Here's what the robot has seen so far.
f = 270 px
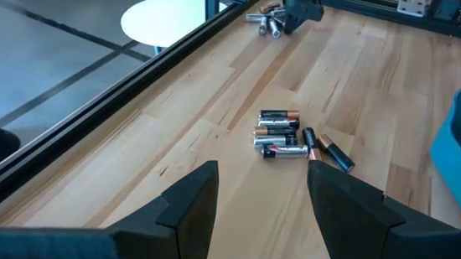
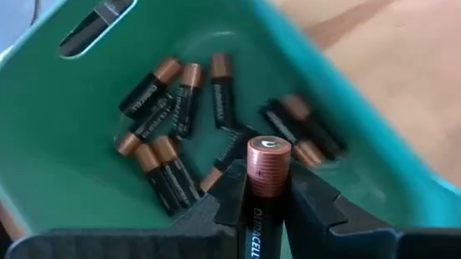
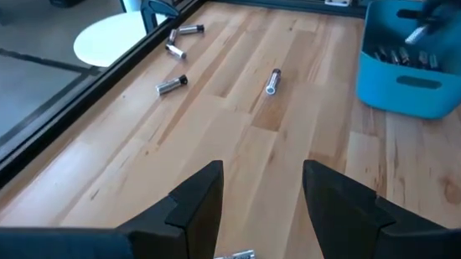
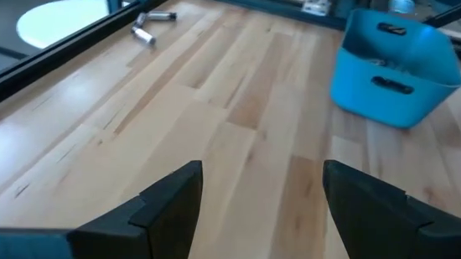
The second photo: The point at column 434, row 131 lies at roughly 0.17 meters from the camera.
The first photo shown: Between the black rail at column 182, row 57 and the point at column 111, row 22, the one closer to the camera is the black rail at column 182, row 57.
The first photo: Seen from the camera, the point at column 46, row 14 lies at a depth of 2.47 meters.
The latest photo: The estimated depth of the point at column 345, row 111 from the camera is 0.36 meters.
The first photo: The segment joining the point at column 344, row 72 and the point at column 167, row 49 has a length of 0.28 meters.
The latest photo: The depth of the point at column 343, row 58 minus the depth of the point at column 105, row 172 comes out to 0.06 meters.
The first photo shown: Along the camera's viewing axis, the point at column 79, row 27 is 2.33 meters out.
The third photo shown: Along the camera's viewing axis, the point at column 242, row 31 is 0.55 meters out.
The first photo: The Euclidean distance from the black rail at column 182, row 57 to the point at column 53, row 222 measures 0.28 meters.
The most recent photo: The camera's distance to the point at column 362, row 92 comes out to 0.33 meters.
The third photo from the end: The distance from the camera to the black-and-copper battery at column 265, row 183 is 0.08 meters.
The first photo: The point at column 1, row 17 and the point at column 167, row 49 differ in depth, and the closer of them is the point at column 167, row 49.
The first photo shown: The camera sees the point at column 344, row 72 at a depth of 0.42 meters.
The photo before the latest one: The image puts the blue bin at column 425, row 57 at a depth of 0.44 meters.
